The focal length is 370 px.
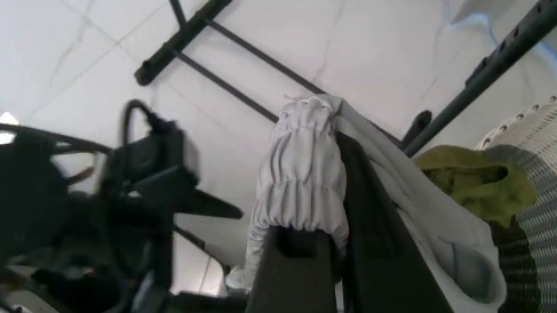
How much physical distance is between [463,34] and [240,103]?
0.729 m

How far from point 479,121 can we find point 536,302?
0.517 metres

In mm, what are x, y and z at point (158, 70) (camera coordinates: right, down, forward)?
(-347, -251, 1083)

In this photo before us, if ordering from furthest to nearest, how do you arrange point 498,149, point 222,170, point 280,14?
point 280,14, point 222,170, point 498,149

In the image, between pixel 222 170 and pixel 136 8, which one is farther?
pixel 136 8

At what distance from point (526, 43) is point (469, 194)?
0.198 m

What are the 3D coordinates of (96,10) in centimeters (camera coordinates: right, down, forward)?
(-56.5, -45.5, 116.1)

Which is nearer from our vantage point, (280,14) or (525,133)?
(525,133)

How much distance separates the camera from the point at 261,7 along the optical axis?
1.162 metres

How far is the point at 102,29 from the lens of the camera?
114.1cm

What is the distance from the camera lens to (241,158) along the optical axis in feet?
3.301

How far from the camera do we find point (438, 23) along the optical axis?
1141 mm

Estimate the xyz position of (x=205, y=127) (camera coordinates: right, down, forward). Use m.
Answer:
(-0.202, -0.081, 1.035)

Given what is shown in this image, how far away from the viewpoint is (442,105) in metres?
1.049

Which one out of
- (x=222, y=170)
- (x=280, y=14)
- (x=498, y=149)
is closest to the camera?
(x=498, y=149)

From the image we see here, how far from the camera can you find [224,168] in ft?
3.272

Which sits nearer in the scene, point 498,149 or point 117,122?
point 498,149

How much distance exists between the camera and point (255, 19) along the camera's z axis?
114.8 cm

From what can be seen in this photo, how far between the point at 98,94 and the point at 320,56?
65.3 cm

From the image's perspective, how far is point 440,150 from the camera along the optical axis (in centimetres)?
51.2

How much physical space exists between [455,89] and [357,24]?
1.177 feet

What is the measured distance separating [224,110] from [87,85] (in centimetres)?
40.8

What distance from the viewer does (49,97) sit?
1.070 metres
